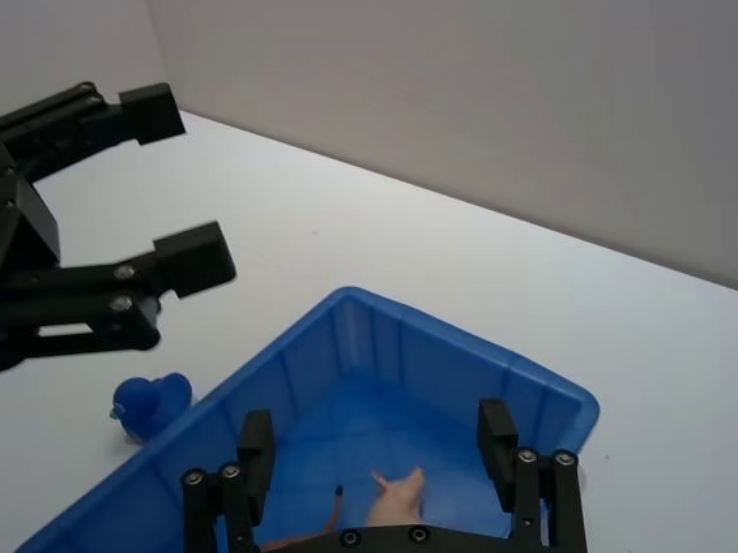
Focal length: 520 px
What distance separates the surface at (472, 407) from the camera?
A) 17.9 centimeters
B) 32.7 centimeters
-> B) 32.7 centimeters
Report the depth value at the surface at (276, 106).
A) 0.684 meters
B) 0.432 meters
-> A) 0.684 meters
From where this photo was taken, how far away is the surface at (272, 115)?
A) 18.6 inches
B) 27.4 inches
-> B) 27.4 inches
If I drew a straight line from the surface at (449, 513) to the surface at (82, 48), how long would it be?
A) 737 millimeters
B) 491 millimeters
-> A) 737 millimeters
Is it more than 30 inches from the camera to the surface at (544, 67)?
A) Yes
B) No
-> B) No
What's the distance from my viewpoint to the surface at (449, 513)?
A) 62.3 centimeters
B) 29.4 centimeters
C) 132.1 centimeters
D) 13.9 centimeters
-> B) 29.4 centimeters
